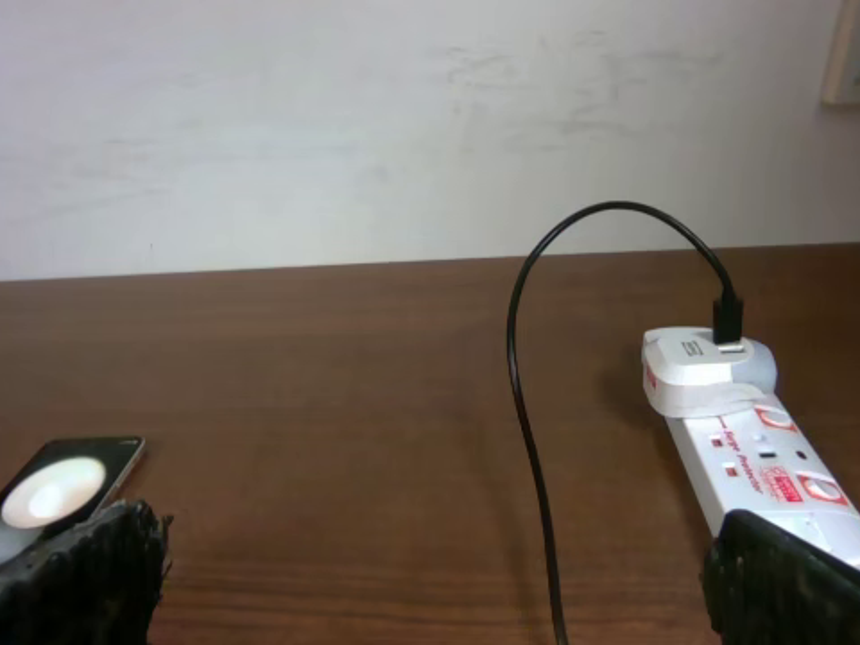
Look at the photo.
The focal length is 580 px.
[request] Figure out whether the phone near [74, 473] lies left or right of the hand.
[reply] left
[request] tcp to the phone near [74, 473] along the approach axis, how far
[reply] approximately 21.5cm
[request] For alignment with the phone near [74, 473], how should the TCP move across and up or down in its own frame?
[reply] 23.1cm to the left, 16.6cm down
